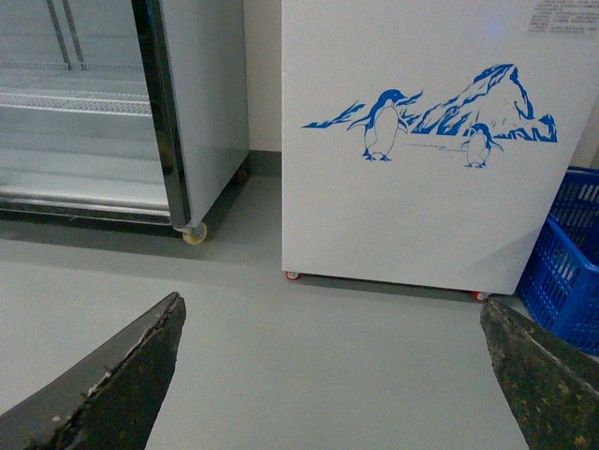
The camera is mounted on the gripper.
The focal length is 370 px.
Operator: From the point at [355, 34], how far is the point at [153, 62] (centimeters)? Format: JSON
Robot: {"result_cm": 36.7}
Operator: How much distance separates the camera from the point at [568, 277] (centimeters)? Format: JSON
Robot: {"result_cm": 70.6}
Operator: the depth at the point at [153, 62] (centimeters)? Format: JSON
Robot: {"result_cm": 68.1}
Operator: I'm trying to tell which is farther from the camera, the point at [561, 217] or the point at [552, 186]. Format: JSON
Robot: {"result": "point at [561, 217]"}
